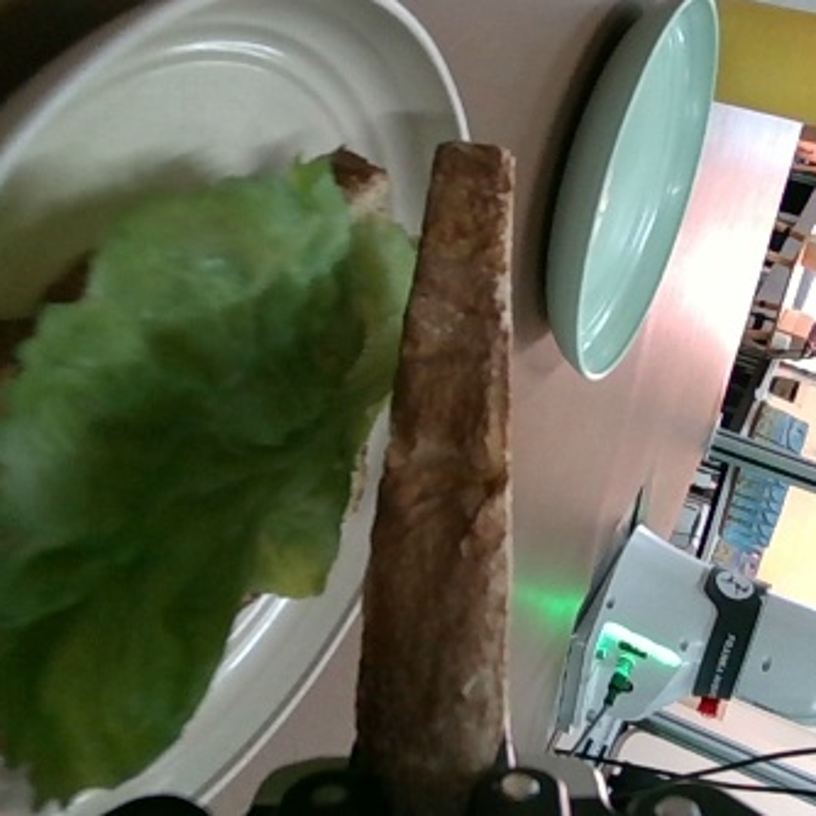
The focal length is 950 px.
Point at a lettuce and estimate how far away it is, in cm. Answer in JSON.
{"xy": [172, 445], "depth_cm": 17.2}
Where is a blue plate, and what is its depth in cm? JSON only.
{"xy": [607, 289], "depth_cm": 54.0}
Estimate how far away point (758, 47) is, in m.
0.542
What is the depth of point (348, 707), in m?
0.387
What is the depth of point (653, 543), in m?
0.939
